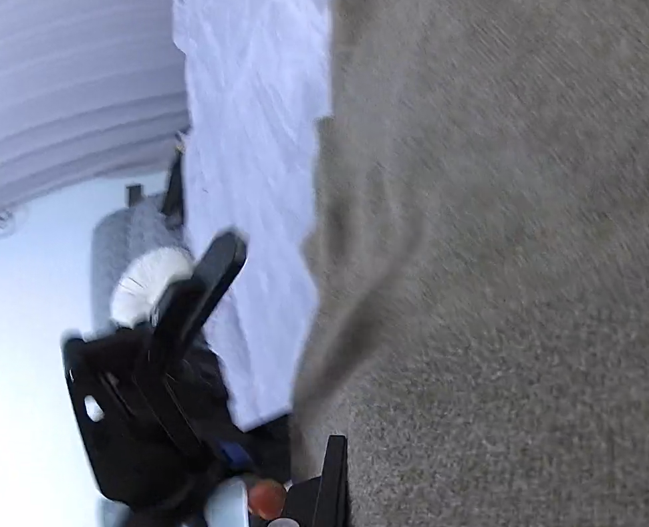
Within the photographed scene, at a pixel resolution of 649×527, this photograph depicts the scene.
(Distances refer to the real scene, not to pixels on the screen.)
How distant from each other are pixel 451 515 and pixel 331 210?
176 mm

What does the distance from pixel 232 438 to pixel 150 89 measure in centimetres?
197.7

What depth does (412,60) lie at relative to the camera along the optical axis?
0.459ft

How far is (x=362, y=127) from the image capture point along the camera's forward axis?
18.2 centimetres

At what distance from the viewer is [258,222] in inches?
16.18

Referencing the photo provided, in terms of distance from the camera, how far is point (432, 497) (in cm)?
6.5

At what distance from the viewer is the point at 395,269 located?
6.28 inches

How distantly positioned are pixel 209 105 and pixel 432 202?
0.681m

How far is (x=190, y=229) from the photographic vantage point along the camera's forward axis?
1.258m

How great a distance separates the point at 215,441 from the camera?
6.48 inches

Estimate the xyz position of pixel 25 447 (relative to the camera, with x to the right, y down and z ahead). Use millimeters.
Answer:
(-1251, 660, 1236)

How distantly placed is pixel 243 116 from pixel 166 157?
1916 millimetres

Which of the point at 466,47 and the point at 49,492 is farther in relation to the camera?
the point at 49,492

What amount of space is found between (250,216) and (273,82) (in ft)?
0.528

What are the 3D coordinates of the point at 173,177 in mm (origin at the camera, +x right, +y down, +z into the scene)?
(-554, -333, 1442)

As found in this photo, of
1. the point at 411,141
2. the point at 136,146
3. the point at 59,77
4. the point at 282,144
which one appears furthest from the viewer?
the point at 136,146

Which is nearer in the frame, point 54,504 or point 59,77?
point 54,504

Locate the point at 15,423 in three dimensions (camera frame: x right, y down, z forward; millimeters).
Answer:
(-1322, 577, 1278)

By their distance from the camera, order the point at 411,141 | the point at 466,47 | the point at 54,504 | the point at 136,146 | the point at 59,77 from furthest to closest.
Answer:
the point at 136,146, the point at 59,77, the point at 54,504, the point at 411,141, the point at 466,47

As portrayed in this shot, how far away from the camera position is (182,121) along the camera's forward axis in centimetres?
194.9

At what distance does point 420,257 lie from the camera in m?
0.143

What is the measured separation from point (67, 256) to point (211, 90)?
1497mm

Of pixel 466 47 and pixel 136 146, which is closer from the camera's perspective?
pixel 466 47
